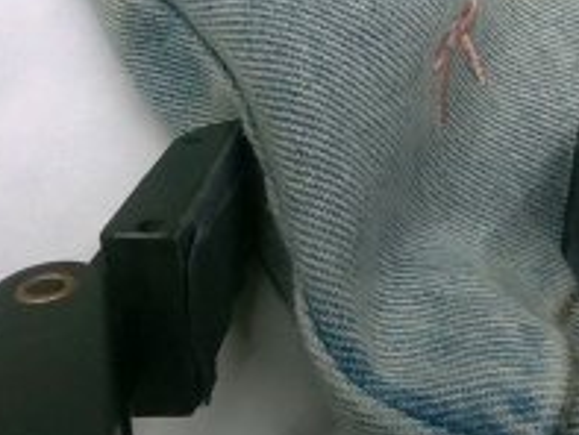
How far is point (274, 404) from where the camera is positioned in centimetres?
9.7

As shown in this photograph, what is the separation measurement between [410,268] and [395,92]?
0.025m

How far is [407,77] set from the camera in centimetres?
9.1

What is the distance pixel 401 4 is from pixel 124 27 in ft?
0.143

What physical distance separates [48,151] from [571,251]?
0.296 ft

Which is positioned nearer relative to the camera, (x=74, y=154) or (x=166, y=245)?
(x=166, y=245)

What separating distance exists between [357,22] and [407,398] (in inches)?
2.03

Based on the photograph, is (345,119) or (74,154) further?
(74,154)

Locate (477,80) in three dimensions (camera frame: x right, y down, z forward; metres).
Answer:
(0.031, -0.023, 0.102)

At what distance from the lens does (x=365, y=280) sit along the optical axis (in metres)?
0.087

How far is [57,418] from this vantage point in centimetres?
5.6

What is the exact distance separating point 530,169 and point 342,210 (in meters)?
0.035

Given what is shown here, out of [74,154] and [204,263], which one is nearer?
[204,263]

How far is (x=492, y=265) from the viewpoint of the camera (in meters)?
0.093

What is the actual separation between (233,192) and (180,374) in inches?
1.01

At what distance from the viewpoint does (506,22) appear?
10.7 cm

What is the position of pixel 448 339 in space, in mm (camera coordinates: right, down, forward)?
(21, 16, 84)

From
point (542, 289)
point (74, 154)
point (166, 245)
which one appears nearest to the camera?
point (166, 245)

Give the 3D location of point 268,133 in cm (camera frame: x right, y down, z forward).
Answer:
(-0.2, -1.1, 8.7)

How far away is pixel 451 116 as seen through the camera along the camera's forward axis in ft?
0.326

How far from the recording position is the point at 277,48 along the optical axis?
0.088 m

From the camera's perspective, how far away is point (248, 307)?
3.72 inches

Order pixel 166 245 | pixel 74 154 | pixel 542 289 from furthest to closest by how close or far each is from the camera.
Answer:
pixel 74 154 > pixel 542 289 > pixel 166 245
